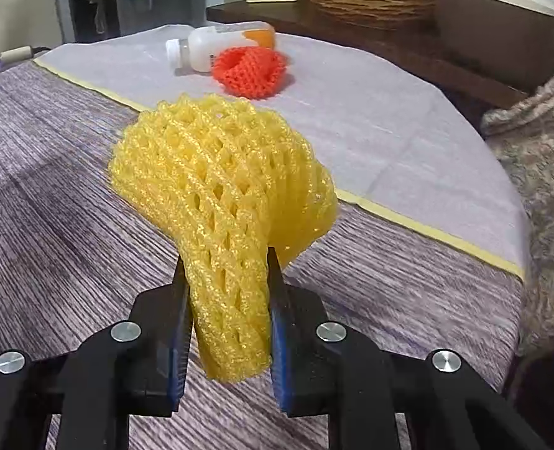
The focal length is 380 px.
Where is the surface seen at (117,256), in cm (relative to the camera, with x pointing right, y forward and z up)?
(-10.5, 23.9, -2.3)

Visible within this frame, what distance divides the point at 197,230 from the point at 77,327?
0.151m

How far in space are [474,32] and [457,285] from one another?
434 mm

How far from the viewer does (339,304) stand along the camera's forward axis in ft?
0.716

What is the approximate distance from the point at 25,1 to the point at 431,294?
4.317 feet

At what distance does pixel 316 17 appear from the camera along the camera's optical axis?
74.3cm

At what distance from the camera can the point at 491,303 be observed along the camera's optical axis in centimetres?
21.2

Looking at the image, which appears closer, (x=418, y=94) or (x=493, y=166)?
(x=493, y=166)

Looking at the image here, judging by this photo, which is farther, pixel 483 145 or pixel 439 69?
pixel 439 69

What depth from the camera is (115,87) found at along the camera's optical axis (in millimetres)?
435

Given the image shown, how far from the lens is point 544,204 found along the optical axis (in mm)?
502

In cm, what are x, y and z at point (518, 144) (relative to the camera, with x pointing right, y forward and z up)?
(38.8, 51.0, 10.8)

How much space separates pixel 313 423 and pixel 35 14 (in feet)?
4.337

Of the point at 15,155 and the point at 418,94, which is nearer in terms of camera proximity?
the point at 15,155

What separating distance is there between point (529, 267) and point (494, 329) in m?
0.073

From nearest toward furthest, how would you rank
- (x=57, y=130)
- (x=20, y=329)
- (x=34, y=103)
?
(x=20, y=329) → (x=57, y=130) → (x=34, y=103)

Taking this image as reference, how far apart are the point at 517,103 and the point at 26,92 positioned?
0.728 m

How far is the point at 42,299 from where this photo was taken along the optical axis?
8.16 inches

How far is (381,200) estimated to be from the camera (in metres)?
0.284

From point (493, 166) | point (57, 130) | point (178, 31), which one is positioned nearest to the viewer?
point (493, 166)

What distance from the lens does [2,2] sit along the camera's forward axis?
2.646ft

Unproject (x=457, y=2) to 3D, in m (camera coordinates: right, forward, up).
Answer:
(0.285, 0.456, 0.313)

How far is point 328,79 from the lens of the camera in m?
0.445
